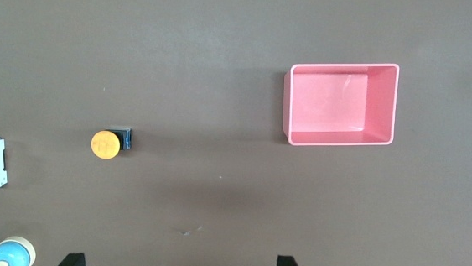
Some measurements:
Which side of the image centre is crowded by the yellow button at x=106, y=142, right or left?
left
If the yellow button at x=106, y=142 slid straight toward the gripper, which way would it move across this image, right or left?
right
